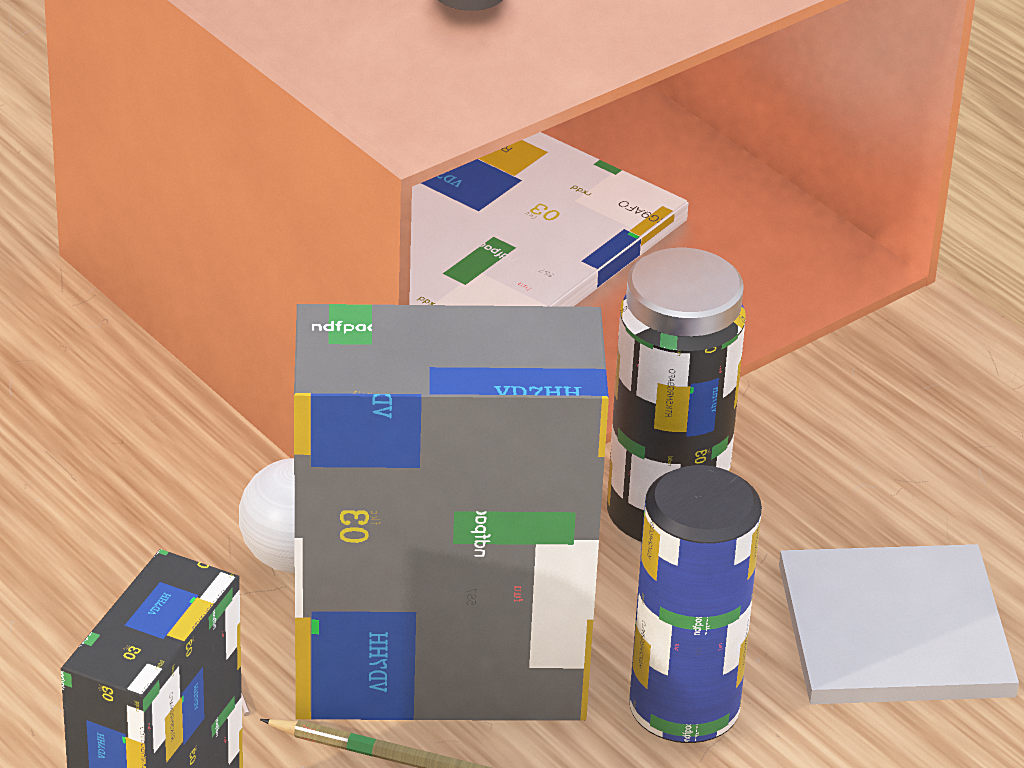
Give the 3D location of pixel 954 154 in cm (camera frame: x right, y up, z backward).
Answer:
(40.1, 20.8, -306.2)

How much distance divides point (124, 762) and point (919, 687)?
42.3cm

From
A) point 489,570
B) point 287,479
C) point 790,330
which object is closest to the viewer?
point 489,570

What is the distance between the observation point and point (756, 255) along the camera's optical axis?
1.895 m

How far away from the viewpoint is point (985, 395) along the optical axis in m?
1.814

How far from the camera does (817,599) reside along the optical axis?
1666 millimetres

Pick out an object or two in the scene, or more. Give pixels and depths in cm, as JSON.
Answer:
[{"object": "tile", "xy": [896, 624], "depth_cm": 165.4}, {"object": "jar", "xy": [673, 374], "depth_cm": 163.0}]

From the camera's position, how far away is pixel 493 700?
1596 mm

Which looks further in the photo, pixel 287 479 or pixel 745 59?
pixel 745 59

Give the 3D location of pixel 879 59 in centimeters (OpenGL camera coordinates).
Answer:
(20.1, 17.8, -184.7)

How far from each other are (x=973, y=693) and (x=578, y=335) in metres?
0.280

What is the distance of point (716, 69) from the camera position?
1969 mm

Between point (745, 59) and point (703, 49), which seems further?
point (745, 59)

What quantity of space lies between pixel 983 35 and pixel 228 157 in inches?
65.48

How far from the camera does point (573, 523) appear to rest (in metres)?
1.528

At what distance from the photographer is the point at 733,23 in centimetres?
167.4

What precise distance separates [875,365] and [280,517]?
36.9 cm

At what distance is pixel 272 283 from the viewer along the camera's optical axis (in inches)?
66.75
